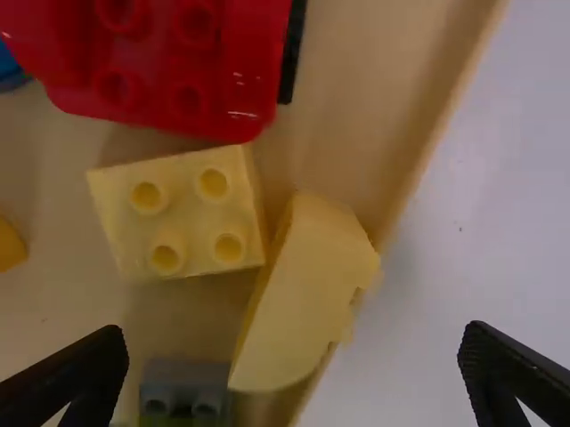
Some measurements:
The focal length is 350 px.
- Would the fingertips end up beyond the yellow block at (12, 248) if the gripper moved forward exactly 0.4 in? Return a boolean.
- False
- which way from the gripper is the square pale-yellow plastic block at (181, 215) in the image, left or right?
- Left
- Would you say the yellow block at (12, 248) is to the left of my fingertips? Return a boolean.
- True
